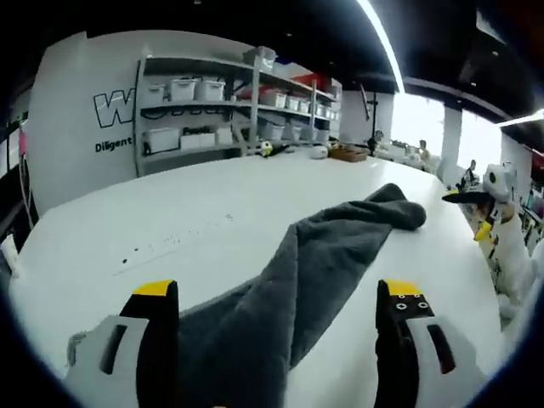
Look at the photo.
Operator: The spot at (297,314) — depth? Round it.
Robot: 16 centimetres
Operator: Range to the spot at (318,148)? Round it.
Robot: 109 centimetres
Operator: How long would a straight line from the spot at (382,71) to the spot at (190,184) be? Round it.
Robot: 524 centimetres
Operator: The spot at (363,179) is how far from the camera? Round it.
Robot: 71 centimetres
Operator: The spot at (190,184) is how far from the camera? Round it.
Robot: 56 centimetres
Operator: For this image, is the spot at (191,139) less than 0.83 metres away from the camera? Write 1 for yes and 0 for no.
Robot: 0
